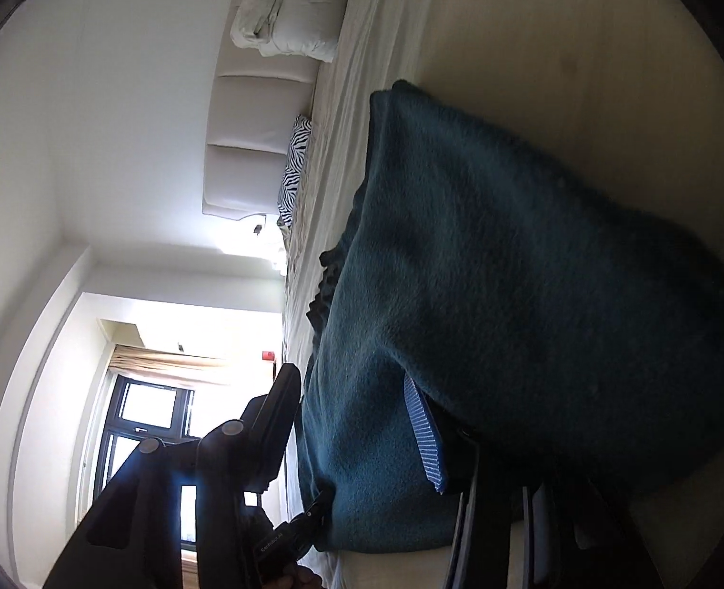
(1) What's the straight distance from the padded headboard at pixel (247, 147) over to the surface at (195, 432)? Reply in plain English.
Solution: Best guess: 2.201 metres.
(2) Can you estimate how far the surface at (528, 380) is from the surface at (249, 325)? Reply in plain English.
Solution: About 2.207 metres, straight-line.
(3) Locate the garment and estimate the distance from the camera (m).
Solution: (527, 285), 0.090 metres
